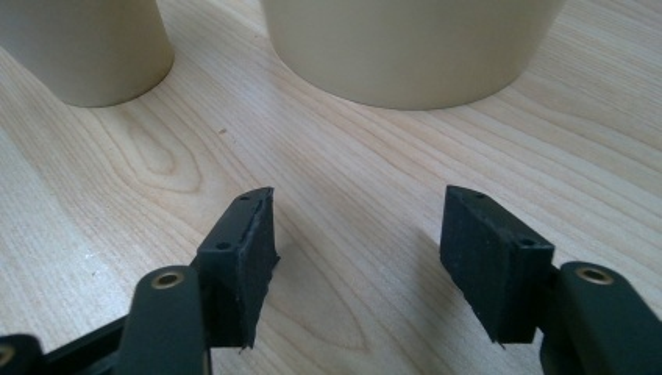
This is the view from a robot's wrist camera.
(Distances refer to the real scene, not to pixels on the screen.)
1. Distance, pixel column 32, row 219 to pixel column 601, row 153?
20.6 cm
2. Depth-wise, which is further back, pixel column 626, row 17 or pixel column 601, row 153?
Pixel column 626, row 17
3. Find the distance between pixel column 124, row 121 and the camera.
13.7 cm
